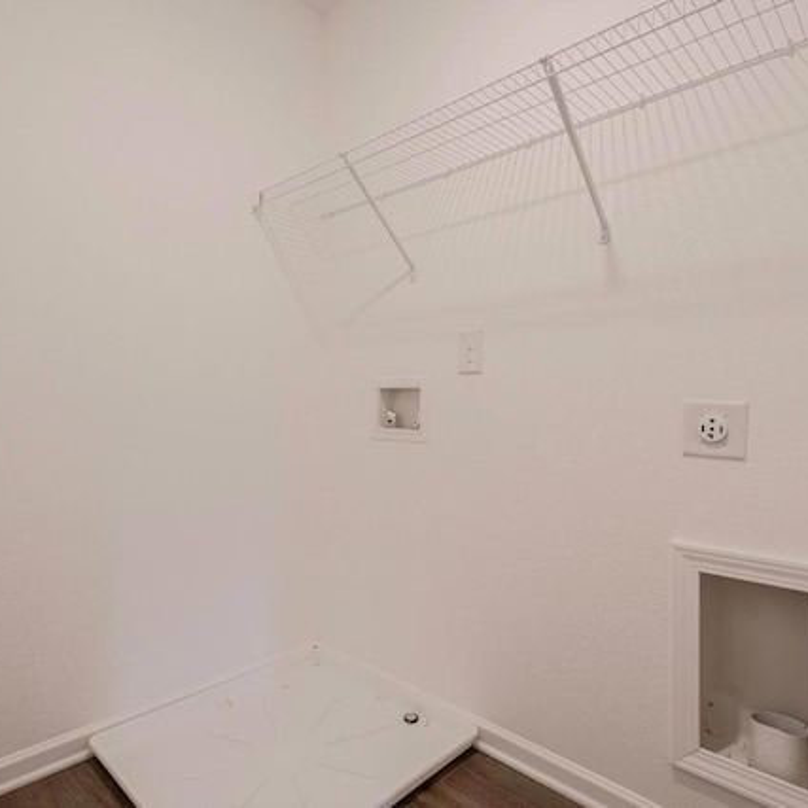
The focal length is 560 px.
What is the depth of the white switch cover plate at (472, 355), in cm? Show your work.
Edges: (471, 330), (470, 374)
Actual size ≈ 12.5 cm
Size in the image = √((471 − 470)² + (374 − 330)²) = 44 px
Distance = focal length × actual size / size in the image = 560 × 12.5 / 44 = 159.1 cm
